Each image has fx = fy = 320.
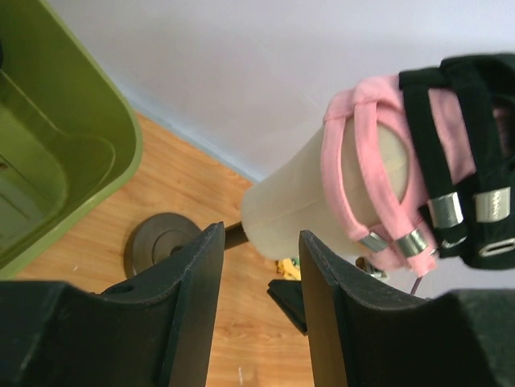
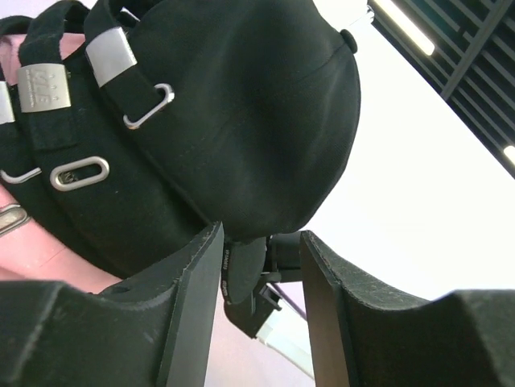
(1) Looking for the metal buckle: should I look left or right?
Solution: Left
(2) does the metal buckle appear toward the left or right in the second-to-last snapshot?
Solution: Right
